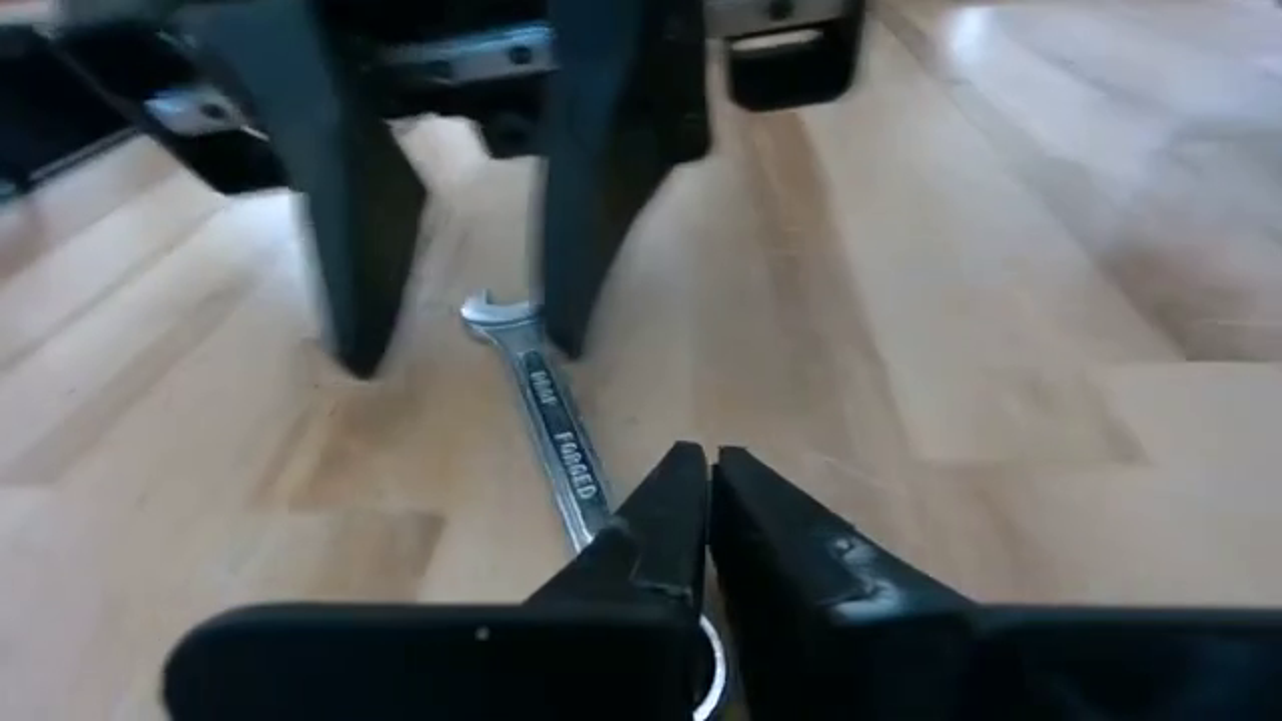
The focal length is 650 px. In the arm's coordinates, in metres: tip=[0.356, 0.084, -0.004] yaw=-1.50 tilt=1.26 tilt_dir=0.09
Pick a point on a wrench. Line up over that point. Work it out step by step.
Wrench: at (505, 327)
Where the gripper would land: (711, 552)
Error right in the picture ~ -0.052 m
Error up in the picture ~ 0.075 m
Picture right, in the arm's axes = (cos(yaw), sin(yaw)) = (cos(-1.50), sin(-1.50)) = (0.071, -0.997)
Picture up, in the arm's axes = (-sin(yaw), cos(yaw)) = (0.997, 0.071)
Move = error right * picture right + error up * picture up = -0.052 * (0.071, -0.997) + 0.075 * (0.997, 0.071) = (0.071, 0.057) m
Target = tip + move = (0.356, 0.084) + (0.071, 0.057) = (0.427, 0.141) m
Length of the move = sqrt(0.071**2 + 0.057**2) = 0.091 m
Lined up before the move (within 0.02 m)? 0.091 >= 0.02, so no
